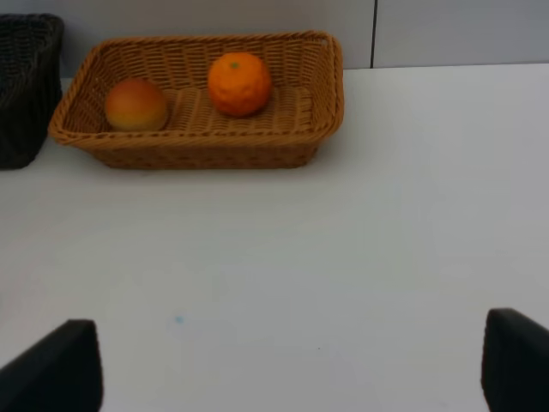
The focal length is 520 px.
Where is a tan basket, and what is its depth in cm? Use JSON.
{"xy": [198, 150], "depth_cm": 51.8}
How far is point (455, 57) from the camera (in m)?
0.642
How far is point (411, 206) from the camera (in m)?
0.503
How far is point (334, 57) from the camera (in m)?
0.572
